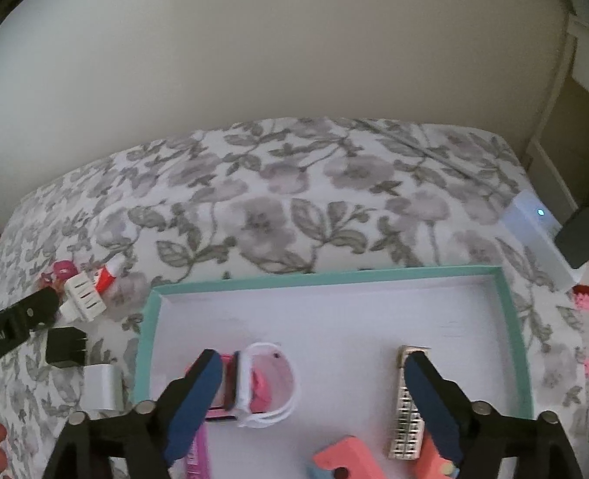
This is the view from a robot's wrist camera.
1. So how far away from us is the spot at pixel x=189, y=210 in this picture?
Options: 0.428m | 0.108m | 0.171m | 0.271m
0.271m
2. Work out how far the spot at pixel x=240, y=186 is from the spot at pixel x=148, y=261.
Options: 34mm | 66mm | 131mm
131mm
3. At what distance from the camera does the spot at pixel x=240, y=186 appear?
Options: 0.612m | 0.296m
0.296m
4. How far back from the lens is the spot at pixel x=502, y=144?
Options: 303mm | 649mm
303mm
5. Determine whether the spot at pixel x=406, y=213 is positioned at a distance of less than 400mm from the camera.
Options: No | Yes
Yes
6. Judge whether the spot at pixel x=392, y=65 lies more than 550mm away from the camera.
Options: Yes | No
No
